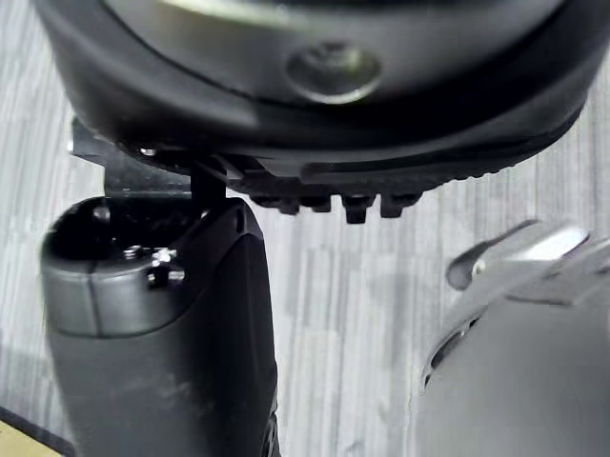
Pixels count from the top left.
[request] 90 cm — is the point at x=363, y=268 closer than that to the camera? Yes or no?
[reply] yes
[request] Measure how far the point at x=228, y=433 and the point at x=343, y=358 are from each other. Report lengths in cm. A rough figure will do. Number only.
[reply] 60
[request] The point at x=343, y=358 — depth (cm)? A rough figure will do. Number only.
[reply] 61
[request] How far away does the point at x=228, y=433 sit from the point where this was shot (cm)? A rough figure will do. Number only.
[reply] 7
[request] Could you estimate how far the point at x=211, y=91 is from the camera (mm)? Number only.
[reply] 48
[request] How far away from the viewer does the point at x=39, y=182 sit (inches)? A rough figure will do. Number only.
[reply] 30
